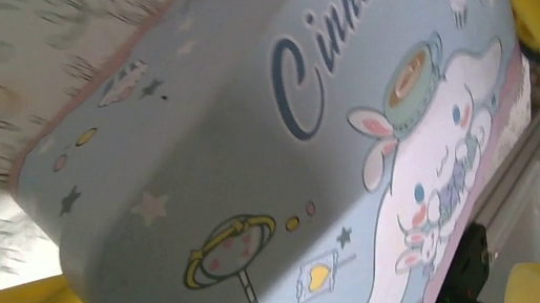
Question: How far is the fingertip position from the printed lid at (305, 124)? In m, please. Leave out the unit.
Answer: 0.037

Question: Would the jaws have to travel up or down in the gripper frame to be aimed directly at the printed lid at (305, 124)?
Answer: up

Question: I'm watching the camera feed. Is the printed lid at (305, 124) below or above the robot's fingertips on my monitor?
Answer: above

